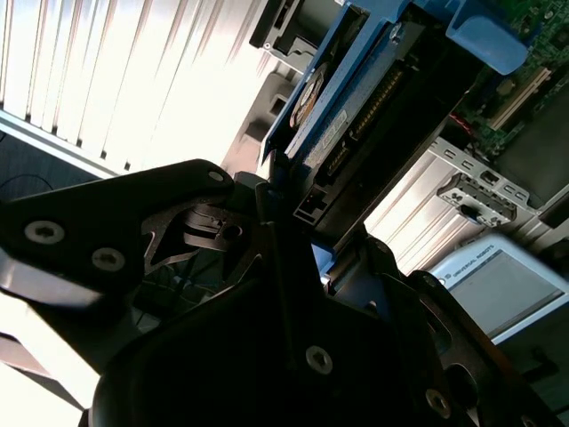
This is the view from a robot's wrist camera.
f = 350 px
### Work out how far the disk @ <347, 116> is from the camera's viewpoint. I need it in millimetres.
115 millimetres

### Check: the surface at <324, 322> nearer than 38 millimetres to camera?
No

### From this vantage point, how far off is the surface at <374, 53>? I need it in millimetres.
112 millimetres

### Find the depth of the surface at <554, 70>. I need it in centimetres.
42.2 centimetres

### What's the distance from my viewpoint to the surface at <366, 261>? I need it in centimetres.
11.6 centimetres

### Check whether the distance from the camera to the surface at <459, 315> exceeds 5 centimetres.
Yes

